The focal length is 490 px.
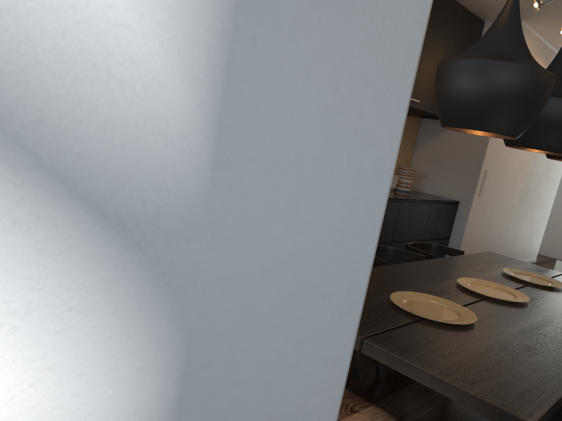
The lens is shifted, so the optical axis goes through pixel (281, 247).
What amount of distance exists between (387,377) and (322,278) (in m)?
2.79

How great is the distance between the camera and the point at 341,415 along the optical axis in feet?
7.81

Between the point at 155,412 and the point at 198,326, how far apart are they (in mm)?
40

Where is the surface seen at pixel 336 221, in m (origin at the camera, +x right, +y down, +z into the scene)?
(0.03, -0.01, 0.26)

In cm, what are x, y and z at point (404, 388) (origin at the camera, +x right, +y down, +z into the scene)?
(71, 81, 278)

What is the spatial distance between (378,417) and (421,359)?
3.42ft

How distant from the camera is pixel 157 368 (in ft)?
0.65

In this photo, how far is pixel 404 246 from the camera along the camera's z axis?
483 cm

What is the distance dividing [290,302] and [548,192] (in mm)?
8042

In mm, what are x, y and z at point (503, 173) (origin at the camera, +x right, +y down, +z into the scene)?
(2622, -869, 5732)

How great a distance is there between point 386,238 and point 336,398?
4.33 m

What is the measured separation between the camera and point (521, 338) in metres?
1.88

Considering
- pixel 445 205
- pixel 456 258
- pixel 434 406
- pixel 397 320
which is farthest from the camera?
pixel 445 205

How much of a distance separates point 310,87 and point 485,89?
5.42 feet

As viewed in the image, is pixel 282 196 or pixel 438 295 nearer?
pixel 282 196

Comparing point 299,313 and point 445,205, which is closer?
point 299,313

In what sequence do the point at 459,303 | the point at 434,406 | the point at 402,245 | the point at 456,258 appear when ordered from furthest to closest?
the point at 402,245
the point at 456,258
the point at 434,406
the point at 459,303

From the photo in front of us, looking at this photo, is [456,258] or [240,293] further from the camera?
[456,258]

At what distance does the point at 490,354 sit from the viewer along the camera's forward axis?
1.66 metres

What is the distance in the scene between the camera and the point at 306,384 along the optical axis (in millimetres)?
282

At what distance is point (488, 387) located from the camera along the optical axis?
4.62 ft

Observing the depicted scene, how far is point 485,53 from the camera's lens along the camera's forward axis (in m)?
1.67

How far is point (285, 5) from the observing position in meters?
0.19
